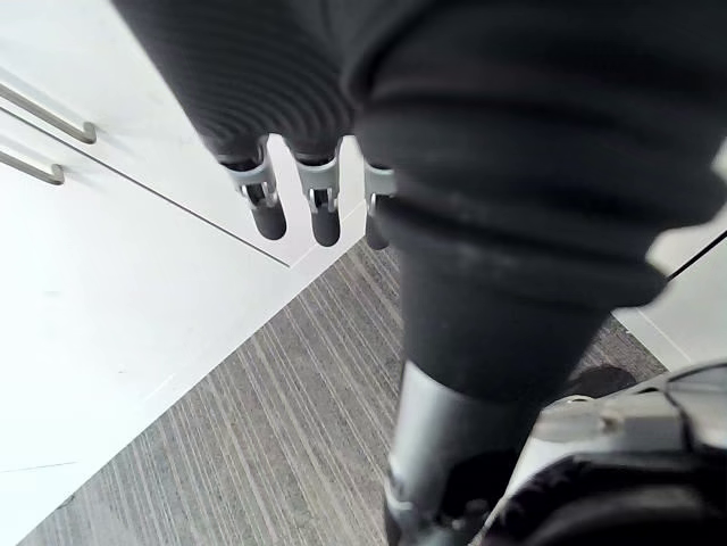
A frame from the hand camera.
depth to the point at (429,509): 9.7 cm.
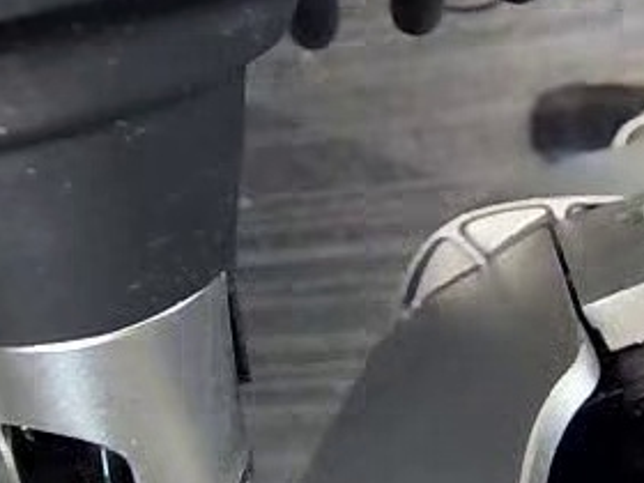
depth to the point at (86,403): 7.1 cm.
